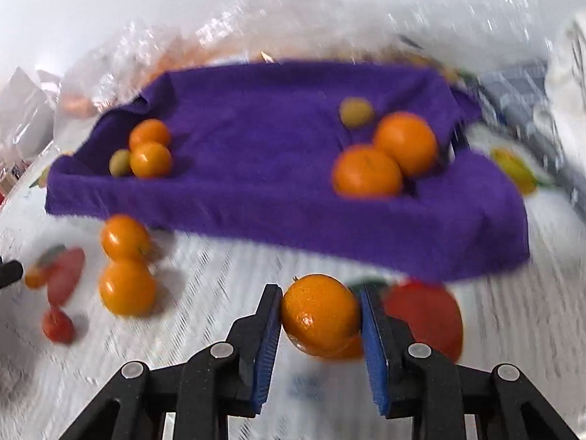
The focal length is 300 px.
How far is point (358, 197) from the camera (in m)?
0.147
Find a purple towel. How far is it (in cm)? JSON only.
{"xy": [261, 136], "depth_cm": 24.7}
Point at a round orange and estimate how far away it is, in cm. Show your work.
Pixel: (405, 136)
Edges: (383, 117), (433, 165)
Size in the image = sqrt((433 - 383)**2 + (165 - 117)**2) = 69 px
True size ~ 4.4 cm
Depth = focal length * true size / size in the image = 300 * 4.4 / 69 = 19.1 cm
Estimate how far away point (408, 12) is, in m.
0.245
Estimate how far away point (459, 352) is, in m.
0.124
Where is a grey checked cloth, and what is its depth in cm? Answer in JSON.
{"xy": [509, 94], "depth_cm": 23.6}
